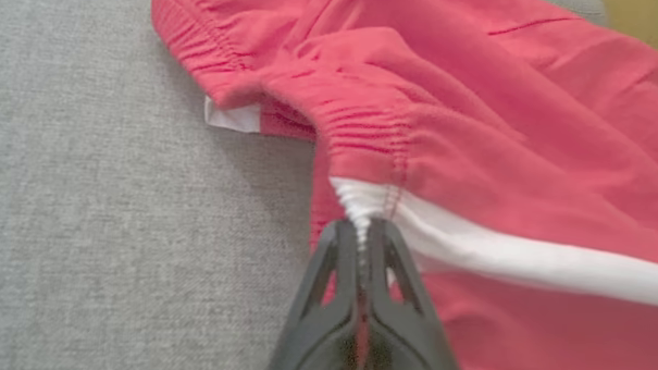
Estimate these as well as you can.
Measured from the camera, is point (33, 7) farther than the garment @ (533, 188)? yep
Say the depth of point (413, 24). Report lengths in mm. Estimated at 178 mm.
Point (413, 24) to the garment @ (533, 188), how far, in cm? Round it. Around 7 cm.
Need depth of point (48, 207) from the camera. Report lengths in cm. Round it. About 15 cm from the camera.
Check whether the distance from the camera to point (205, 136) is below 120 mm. nope
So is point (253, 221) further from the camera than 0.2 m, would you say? nope
